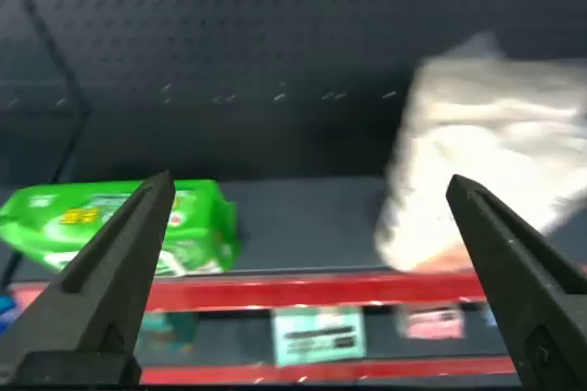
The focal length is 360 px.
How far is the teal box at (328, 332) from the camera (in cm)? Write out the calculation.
Physical span ~ 17.8 cm
Edges: (273, 338), (364, 329)
Span in the image = sqrt((364 - 273)**2 + (338 - 329)**2) = 91 px
Distance = focal length * physical span / span in the image = 360 * 17.8 / 91 = 70.4 cm
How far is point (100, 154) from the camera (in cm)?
49.2
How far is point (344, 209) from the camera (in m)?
0.441
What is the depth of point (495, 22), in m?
0.490
